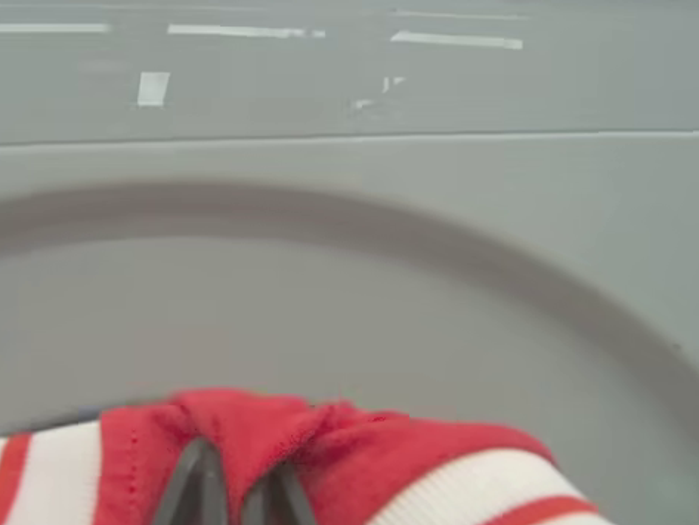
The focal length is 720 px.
Prompt: How far apart are the spot at (439, 113) and the spot at (689, 48) in real space, point to point?
[a] 243 mm
[b] 135 mm
[c] 42 mm
[d] 75 mm
Response: [d]

Prompt: What is the distance between the camera and the spot at (439, 113)?
[a] 119 mm
[b] 72 mm
[c] 196 mm
Response: [c]

Prompt: From this vantage point, how far off is the spot at (495, 357)?
[a] 200 mm
[b] 32 mm
[c] 108 mm
[d] 59 mm
Response: [a]

Prompt: How far are the spot at (274, 225) and the spot at (200, 68) from each other?
[a] 41 mm
[b] 62 mm
Response: [a]

Prompt: Is it the case that the spot at (306, 265) is closer to the camera than the spot at (689, 48)?
[a] Yes
[b] No
Response: [a]

Prompt: Work out how far the spot at (495, 357) is from the spot at (306, 265).
[a] 83 mm
[b] 40 mm
[c] 27 mm
[d] 57 mm
Response: [d]

